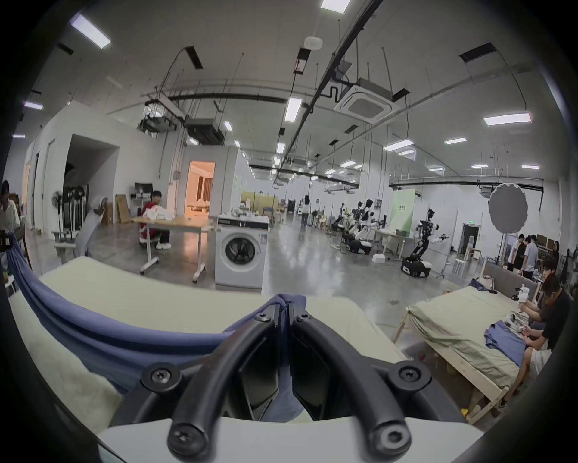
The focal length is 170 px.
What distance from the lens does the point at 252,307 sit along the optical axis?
0.77 metres

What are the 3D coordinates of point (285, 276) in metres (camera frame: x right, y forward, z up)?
(-0.059, 2.549, -0.682)

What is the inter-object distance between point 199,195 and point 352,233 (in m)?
6.21

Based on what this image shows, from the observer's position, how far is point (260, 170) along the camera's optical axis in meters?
7.72

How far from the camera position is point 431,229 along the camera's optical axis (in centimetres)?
297.3

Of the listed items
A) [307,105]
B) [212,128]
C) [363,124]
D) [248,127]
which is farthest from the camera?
[248,127]

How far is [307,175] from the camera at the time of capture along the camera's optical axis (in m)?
7.68

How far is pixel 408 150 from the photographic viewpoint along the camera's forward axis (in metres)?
6.65

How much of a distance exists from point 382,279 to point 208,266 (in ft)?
9.89

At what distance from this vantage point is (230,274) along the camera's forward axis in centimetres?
192.4

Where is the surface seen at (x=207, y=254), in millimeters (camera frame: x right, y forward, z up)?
(-1501, 2899, -408)

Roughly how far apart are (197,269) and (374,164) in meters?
7.14

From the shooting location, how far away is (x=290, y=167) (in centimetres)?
786.7

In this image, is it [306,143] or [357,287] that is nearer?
[357,287]

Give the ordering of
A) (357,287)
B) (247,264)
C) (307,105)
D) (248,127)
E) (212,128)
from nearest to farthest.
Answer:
(247,264) < (357,287) < (307,105) < (212,128) < (248,127)

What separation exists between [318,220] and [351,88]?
19.754 feet

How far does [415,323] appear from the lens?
997 millimetres

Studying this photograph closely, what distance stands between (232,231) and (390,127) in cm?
793.2

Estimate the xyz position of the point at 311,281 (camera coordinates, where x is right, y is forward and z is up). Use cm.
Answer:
(34.3, 251.0, -74.7)

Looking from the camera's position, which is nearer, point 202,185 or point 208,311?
point 208,311

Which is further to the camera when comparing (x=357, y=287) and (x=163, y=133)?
(x=163, y=133)

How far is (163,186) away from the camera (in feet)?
16.95

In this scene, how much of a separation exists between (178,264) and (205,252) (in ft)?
2.60
